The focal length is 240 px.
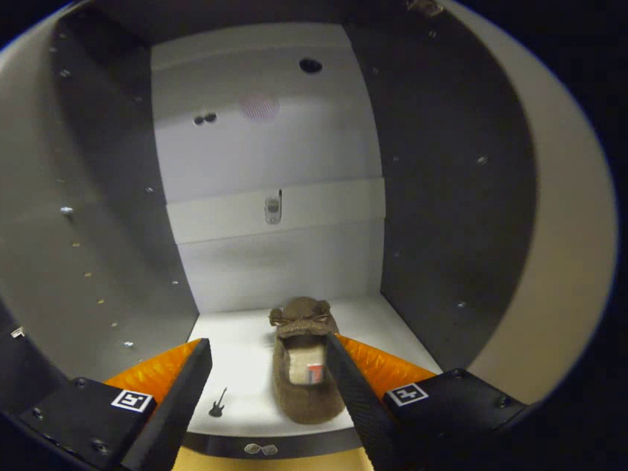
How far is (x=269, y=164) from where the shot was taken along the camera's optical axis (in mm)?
340

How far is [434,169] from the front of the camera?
0.768 ft

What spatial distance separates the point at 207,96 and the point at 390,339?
487mm

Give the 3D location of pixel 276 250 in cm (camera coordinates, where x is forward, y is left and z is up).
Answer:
(38.7, 6.0, -2.7)

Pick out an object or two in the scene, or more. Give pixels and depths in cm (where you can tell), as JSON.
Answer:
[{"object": "mobile phone", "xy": [273, 208], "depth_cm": 36.3}, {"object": "cabinet", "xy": [247, 156], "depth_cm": 33.1}, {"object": "brown fuzzy shoe", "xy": [306, 380]}]

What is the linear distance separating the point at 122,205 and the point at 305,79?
12.94 inches

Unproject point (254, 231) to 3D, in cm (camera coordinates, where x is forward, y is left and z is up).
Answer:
(37.1, 9.2, 0.8)

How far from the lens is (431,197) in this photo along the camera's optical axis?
0.830ft

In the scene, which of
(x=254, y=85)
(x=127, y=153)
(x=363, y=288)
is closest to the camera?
(x=127, y=153)

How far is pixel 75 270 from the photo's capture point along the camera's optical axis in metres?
0.123

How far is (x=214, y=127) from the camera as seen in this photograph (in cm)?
30.7

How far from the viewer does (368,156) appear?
0.358 m

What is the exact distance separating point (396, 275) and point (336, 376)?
11.24 inches

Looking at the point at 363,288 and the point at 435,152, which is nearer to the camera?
the point at 435,152

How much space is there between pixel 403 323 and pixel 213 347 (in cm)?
29.1

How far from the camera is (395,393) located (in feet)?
0.230

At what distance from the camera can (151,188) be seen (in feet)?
0.917

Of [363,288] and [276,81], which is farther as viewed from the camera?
[363,288]
